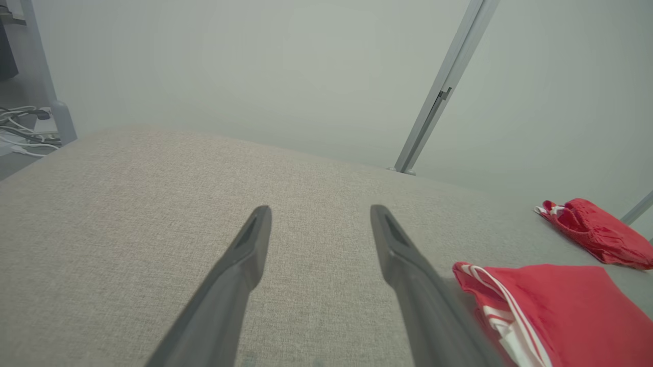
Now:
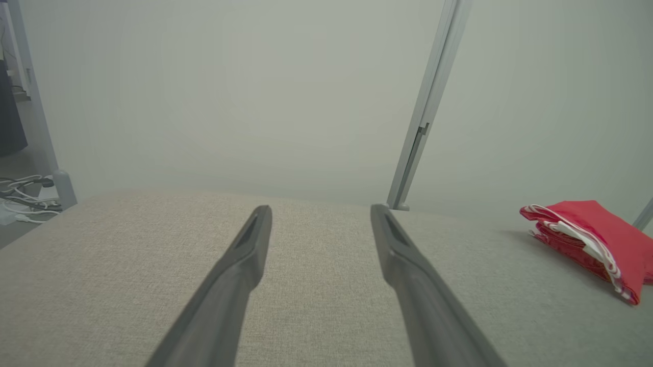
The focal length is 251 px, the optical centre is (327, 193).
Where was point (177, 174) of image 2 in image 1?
[183, 115]
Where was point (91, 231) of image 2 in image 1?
[104, 164]
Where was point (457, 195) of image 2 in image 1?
[465, 167]
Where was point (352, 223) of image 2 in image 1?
[368, 182]
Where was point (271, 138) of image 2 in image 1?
[284, 86]
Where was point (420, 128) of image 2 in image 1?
[441, 93]
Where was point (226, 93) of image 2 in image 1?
[240, 29]
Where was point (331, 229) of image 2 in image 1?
[349, 185]
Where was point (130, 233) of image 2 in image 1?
[145, 170]
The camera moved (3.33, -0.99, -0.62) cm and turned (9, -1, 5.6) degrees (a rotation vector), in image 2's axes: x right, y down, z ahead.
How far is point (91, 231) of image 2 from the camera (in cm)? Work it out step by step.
In image 1: (104, 164)
Lens distortion: too large to triangulate
Estimated depth ≈ 29.5 cm
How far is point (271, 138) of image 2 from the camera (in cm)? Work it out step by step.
In image 1: (284, 86)
Lens distortion: small
Corrected for the turn = (284, 86) rotated by (-9, 1, -5.6) degrees = (283, 134)
Disparity in x = 283 - 271 = 12 px
Pixels from centre = 283 - 327 = -44 px
Depth = (focal length · move right - pixels from centre · move ahead) / disparity = (251 · 3.33 - (-44) · (-0.62)) / 12 = (835.83 - 27.28) / 12 = 808.55 / 12 = 67.4 cm
